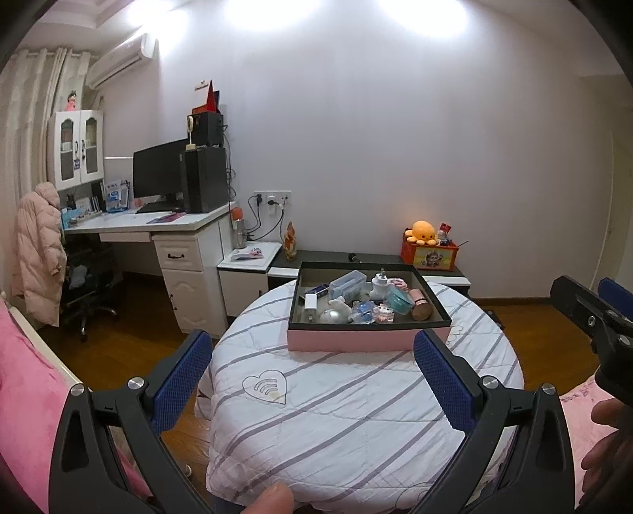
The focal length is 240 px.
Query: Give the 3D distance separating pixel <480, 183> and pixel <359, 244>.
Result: 97.9 centimeters
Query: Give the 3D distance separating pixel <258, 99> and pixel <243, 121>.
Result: 17.5 centimeters
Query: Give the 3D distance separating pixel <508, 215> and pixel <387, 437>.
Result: 185.9 centimeters
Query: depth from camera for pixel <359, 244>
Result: 158.4 centimeters
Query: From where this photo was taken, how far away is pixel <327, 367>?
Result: 35.3 centimeters
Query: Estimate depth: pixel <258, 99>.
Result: 127.8 centimeters
